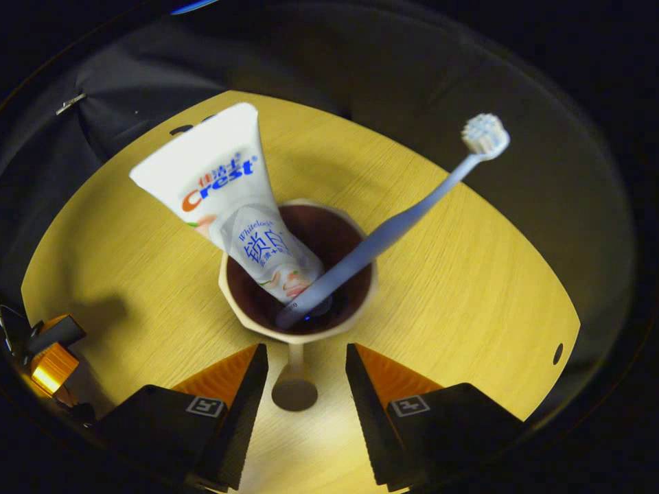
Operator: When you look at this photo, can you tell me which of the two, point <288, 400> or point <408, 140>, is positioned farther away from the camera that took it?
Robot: point <408, 140>
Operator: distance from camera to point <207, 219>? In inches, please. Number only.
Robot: 2.7
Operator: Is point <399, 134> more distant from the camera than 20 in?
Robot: No.
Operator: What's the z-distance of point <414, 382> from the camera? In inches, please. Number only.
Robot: 3.3
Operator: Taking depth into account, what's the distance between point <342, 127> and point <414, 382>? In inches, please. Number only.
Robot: 13.5
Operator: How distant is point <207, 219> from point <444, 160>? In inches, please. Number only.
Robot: 12.3
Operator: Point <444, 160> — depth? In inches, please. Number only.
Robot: 10.3
